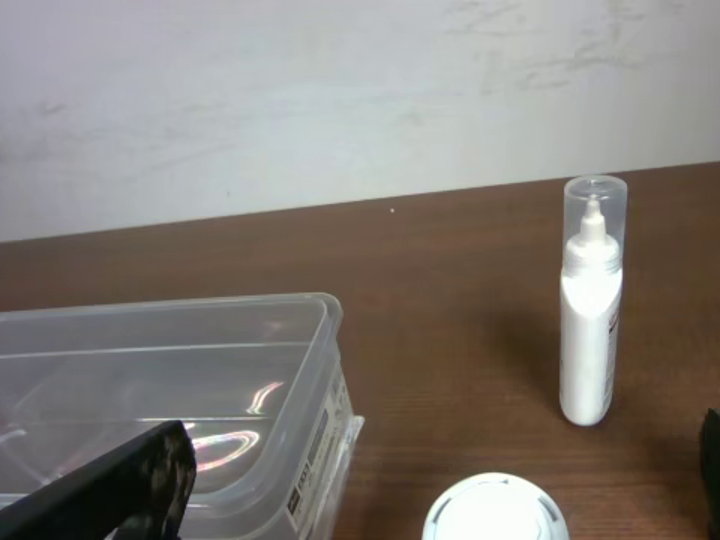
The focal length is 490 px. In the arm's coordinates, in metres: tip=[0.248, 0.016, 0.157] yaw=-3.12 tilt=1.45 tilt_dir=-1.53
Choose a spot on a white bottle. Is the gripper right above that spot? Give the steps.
White bottle: at (591, 276)
Where the gripper would land: below the picture
Error right in the picture ≈ 0.074 m
Error up in the picture ≈ 0.145 m
Picture right, in the arm's axes = (cos(yaw), sin(yaw)) = (cos(-3.12), sin(-3.12)) = (-1.000, -0.022)
Picture up, in the arm's axes = (-sin(yaw), cos(yaw)) = (0.022, -1.000)
Move = error right × picture right + error up × picture up = 0.074 × (-1.000, -0.022) + 0.145 × (0.022, -1.000) = (-0.071, -0.147) m
Target = tip + move = (0.248, 0.016) + (-0.071, -0.147) = (0.177, -0.131) m
Distance to move = √((-0.071)² + (-0.147)²) = 0.163 m
Lined up (within 0.02 m)? 0.163 ≥ 0.02, so no
